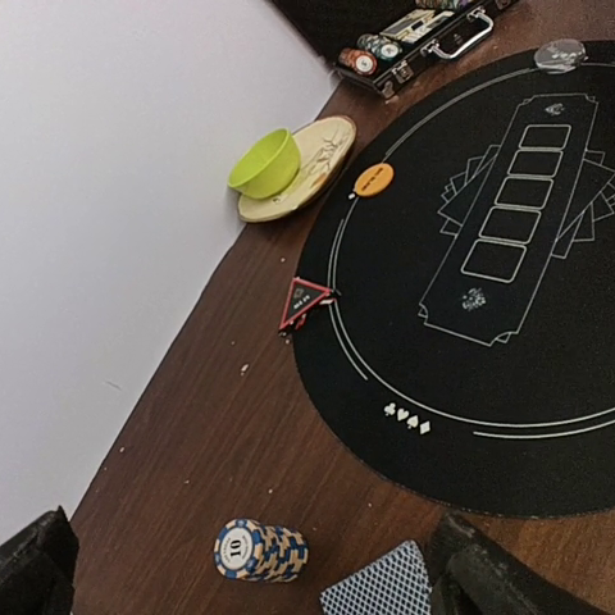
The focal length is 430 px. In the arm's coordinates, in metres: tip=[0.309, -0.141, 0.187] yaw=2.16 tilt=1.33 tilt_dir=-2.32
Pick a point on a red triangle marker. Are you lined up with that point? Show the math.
Red triangle marker: at (306, 294)
Where the gripper would land, going straight down: (469, 592)
Offset right in the picture ~ -0.069 m
Offset up in the picture ~ 0.283 m
Picture right, in the arm's axes = (cos(yaw), sin(yaw)) = (cos(2.16), sin(2.16)) = (-0.556, 0.831)
Picture up, in the arm's axes = (-sin(yaw), cos(yaw)) = (-0.831, -0.556)
Move = offset right * picture right + offset up * picture up = -0.069 * (-0.556, 0.831) + 0.283 * (-0.831, -0.556) = (-0.197, -0.215) m
Goal = tip + move = (0.309, -0.141) + (-0.197, -0.215) = (0.112, -0.356) m
Length of the move = sqrt((-0.197)**2 + (-0.215)**2) = 0.292 m
Lined up (within 0.02 m)? 0.292 >= 0.02, so no
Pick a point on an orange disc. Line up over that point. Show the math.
Orange disc: at (378, 176)
Where the gripper would land, going straight down: (469, 592)
Offset right in the picture ~ 0.045 m (measured in the arm's xy plane; from this camera angle, the point appears left of the landing spot)
Offset up in the picture ~ 0.398 m
Picture right, in the arm's axes = (cos(yaw), sin(yaw)) = (cos(2.16), sin(2.16)) = (-0.556, 0.831)
Picture up, in the arm's axes = (-sin(yaw), cos(yaw)) = (-0.831, -0.556)
Move = offset right * picture right + offset up * picture up = 0.045 * (-0.556, 0.831) + 0.398 * (-0.831, -0.556) = (-0.356, -0.184) m
Goal = tip + move = (0.309, -0.141) + (-0.356, -0.184) = (-0.047, -0.325) m
Length of the move = sqrt((-0.356)**2 + (-0.184)**2) = 0.401 m
Lined up to begin with (within 0.02 m)? 0.401 >= 0.02, so no
